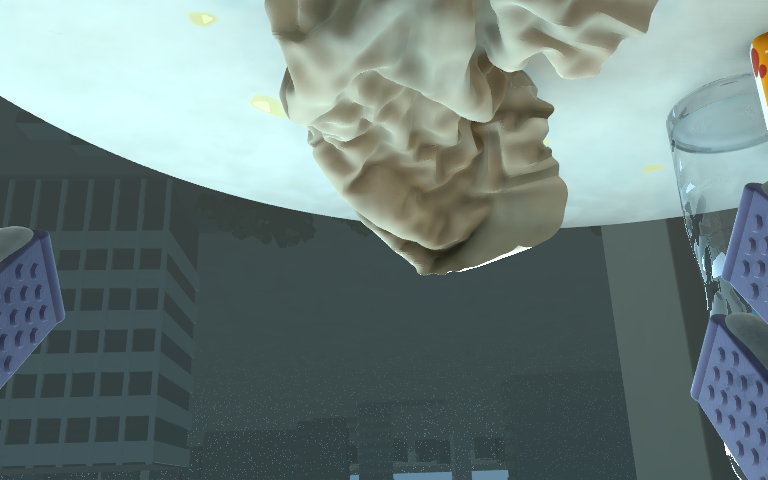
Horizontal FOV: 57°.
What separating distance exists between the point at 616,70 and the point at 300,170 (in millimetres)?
178

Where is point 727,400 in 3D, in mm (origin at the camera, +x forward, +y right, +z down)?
(124, 61, 28)

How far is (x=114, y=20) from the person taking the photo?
269 mm

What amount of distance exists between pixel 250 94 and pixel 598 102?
165 mm

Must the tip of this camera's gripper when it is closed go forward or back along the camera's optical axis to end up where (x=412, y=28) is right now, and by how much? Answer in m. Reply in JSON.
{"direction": "forward", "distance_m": 0.093}

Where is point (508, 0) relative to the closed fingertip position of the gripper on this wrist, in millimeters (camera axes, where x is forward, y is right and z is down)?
(80, 37, -79)

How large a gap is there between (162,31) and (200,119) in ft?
0.229

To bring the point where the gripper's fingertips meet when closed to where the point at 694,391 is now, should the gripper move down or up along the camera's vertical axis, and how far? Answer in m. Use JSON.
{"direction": "down", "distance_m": 0.021}

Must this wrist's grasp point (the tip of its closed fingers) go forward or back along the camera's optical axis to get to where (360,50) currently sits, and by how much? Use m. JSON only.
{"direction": "forward", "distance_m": 0.092}

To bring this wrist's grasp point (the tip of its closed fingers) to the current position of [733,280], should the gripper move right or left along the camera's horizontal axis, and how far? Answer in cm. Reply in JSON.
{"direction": "right", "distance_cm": 6.1}

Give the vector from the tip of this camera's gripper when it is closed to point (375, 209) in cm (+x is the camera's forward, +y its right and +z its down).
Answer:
(19.9, -0.4, -2.2)

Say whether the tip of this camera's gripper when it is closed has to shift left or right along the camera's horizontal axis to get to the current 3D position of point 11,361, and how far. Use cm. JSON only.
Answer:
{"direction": "left", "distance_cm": 6.1}

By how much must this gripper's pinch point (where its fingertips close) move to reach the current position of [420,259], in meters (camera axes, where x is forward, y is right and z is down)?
(0.228, 0.018, 0.002)

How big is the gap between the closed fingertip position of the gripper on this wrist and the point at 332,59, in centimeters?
11.5

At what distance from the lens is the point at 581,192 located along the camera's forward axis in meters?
0.445

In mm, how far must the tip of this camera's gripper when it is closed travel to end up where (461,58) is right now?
126

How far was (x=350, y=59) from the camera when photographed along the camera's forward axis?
0.736 ft

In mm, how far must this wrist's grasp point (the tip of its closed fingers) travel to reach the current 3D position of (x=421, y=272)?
229

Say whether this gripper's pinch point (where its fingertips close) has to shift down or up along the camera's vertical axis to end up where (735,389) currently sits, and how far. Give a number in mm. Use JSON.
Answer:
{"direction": "down", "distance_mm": 18}

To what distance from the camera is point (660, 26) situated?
28.4 centimetres
